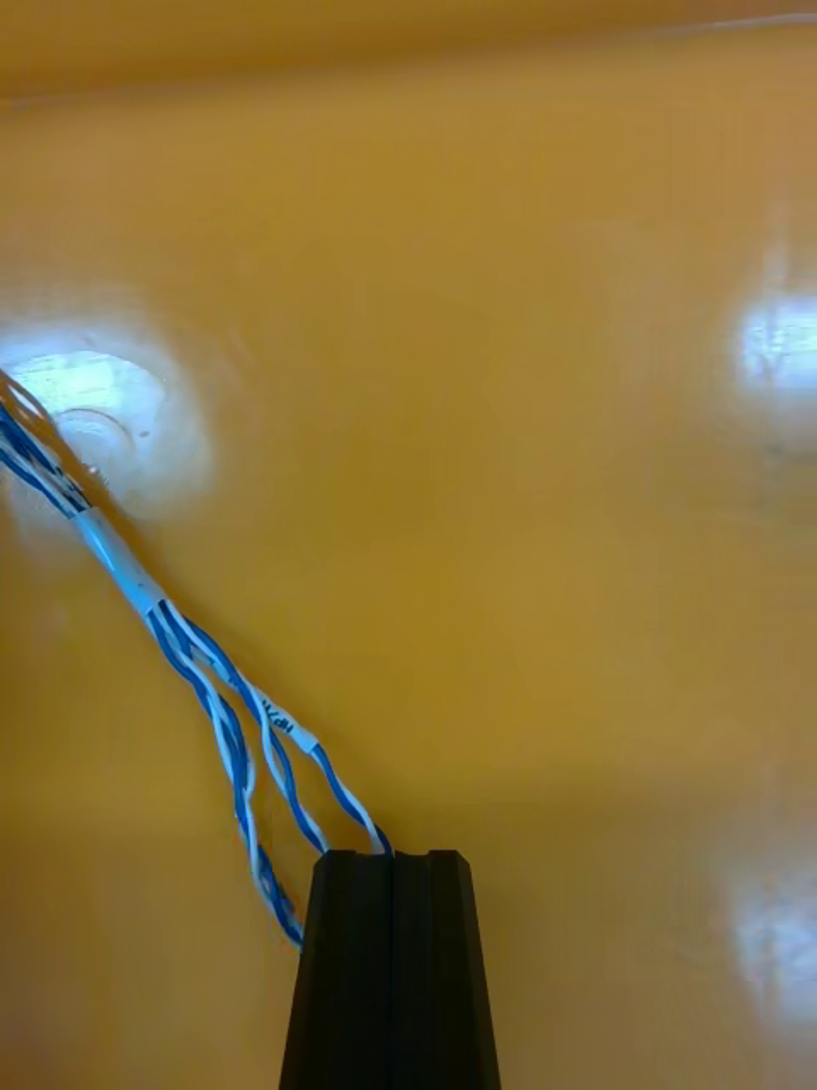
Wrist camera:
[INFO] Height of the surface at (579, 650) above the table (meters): 0.000
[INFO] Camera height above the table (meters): 0.105
